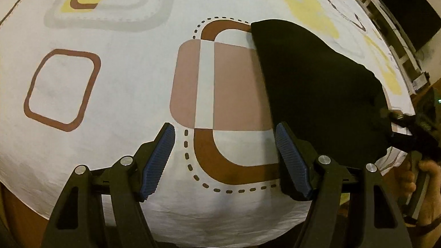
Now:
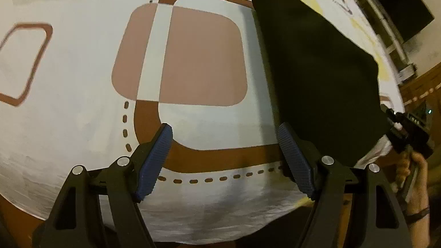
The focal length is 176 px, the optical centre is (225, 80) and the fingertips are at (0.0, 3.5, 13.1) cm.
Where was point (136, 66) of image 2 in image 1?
[191, 99]
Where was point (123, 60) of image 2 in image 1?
[178, 94]
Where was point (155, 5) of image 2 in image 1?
[199, 41]
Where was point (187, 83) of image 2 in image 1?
[234, 113]
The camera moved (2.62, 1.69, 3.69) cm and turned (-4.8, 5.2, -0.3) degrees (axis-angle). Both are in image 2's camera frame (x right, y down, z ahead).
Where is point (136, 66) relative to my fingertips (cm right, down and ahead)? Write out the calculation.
Match in image 1: (191, 99)
Lens distortion: too large to triangulate
Estimated depth: about 14.1 cm
Right of the camera: about -7.9 cm
Down from the camera: about -1.2 cm
From the fingertips = (right, down, depth) - fingertips = (-7.9, -1.2, 14.1) - (0.0, 3.5, 13.1) = (-7.9, -4.7, 1.0) cm
Between the fingers? no
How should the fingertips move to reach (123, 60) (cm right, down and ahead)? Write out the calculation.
Match in image 1: (178, 94)
Lens distortion: too large to triangulate
Estimated depth: about 13.8 cm
Right of the camera: about -9.1 cm
Down from the camera: about -1.7 cm
From the fingertips = (right, down, depth) - fingertips = (-9.1, -1.7, 13.8) - (0.0, 3.5, 13.1) = (-9.1, -5.2, 0.7) cm
Between the fingers? no
